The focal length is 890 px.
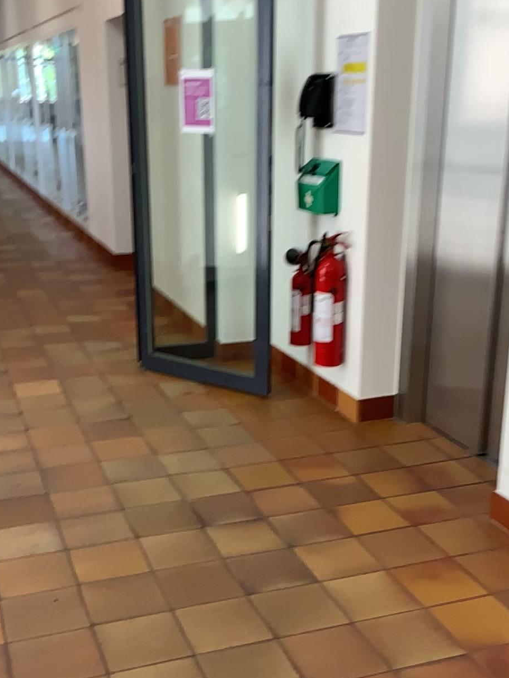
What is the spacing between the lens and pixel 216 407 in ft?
14.7

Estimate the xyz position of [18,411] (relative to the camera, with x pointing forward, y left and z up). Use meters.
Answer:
(4.37, 1.16, -0.36)

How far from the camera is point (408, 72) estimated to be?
3.99m

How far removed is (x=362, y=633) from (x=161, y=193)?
2.96 metres

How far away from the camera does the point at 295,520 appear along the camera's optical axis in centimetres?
333

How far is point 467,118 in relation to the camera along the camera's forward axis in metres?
3.92

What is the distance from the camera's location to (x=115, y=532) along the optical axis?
321 centimetres

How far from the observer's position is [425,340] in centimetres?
427

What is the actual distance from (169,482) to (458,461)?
1278 mm

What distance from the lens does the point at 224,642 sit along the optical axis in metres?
2.58

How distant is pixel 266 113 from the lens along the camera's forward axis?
434 centimetres

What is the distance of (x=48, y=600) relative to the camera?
278 cm

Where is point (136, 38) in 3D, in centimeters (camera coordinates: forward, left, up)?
(481, 63, 160)

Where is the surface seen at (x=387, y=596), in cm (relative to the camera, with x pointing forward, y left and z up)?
(283, -43, -82)

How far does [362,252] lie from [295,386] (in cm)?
92
